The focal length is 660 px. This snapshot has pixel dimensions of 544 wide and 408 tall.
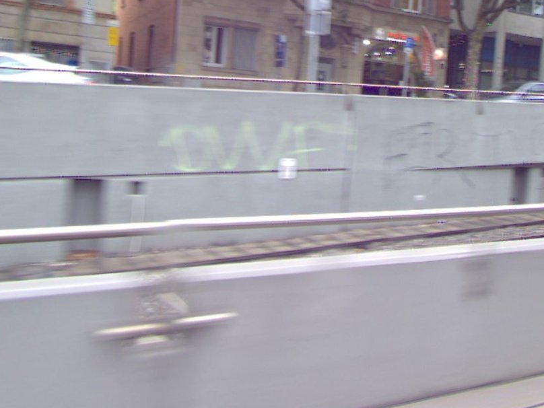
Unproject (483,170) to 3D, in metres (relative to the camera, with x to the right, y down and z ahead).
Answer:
(4.81, -0.73, 15.06)

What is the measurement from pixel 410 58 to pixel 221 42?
11042mm

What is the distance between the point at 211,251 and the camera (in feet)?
36.9

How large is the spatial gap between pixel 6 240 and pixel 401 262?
6.38m

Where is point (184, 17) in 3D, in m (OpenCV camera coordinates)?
(-3.92, -8.06, 29.23)

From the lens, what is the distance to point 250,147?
1212 cm

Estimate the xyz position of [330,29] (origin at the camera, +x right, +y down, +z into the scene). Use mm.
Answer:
(2937, -8318, 32423)

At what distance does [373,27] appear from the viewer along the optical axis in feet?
109

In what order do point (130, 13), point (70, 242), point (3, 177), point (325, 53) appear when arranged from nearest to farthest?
point (3, 177) < point (70, 242) < point (325, 53) < point (130, 13)

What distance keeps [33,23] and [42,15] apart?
0.52 m

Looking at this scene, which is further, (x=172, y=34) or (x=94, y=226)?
(x=172, y=34)

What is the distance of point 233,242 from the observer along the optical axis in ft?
39.2

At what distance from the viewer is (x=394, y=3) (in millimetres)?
33569

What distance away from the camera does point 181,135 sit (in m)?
11.5

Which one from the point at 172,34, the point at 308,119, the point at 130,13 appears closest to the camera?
the point at 308,119

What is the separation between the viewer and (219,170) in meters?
11.9

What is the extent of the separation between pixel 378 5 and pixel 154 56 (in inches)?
458

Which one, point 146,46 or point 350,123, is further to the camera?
point 146,46

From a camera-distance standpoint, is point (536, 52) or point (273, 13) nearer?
point (273, 13)

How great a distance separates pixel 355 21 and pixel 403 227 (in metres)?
20.9

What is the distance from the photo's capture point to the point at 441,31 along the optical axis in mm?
35169

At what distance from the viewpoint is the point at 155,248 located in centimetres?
1140

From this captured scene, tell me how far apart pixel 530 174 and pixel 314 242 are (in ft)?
22.2
